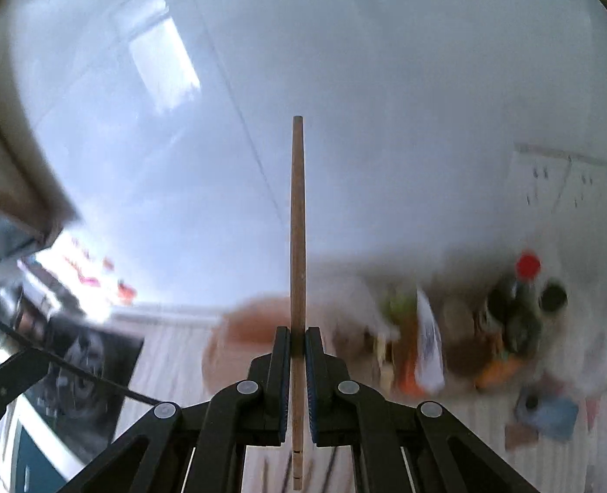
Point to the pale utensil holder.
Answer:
(247,331)

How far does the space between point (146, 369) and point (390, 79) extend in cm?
69.2

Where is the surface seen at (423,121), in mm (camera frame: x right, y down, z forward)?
(126, -134, 244)

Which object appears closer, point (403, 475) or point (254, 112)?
point (403, 475)

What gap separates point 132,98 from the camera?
244 millimetres

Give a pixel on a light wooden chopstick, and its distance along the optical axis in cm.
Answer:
(298, 249), 12.5 cm

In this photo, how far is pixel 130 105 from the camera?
0.822ft

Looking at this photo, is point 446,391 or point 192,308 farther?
point 192,308

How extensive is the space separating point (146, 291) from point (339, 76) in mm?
576

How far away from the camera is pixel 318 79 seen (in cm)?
23.0

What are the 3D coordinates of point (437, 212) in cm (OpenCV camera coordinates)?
(17.6, -4.7, 32.4)

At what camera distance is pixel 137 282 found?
1.712 feet

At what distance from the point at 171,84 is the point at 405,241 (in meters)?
0.368

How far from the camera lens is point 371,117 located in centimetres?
25.2

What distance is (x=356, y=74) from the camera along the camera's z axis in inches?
8.74

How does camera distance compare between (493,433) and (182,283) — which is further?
(182,283)

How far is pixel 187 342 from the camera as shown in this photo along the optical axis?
0.527 m

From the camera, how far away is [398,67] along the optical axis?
20.8 cm

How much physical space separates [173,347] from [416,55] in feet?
2.173
